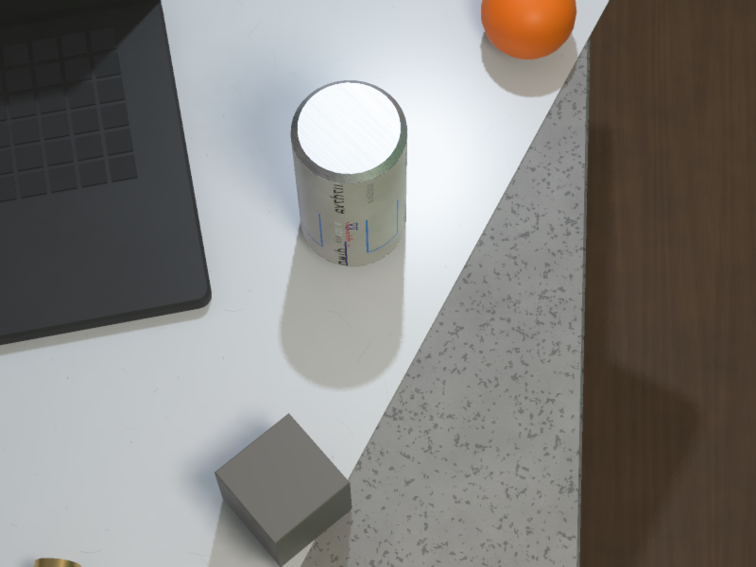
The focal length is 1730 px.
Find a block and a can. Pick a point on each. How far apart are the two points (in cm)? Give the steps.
Block: pixel (284, 489), depth ≈ 95.7 cm
Can: pixel (351, 171), depth ≈ 95.8 cm
Difference in the image plane ≈ 18.0 cm
Depth difference = 95.8 - 95.7 = 0.1 cm
Straight-line distance = sqrt(difference in the image plane^2 + depth difference^2) = sqrt(18.0^2 + 0.1^2) = 18.0 cm
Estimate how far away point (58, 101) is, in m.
1.102
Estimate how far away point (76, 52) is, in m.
1.116
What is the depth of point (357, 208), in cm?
99.0
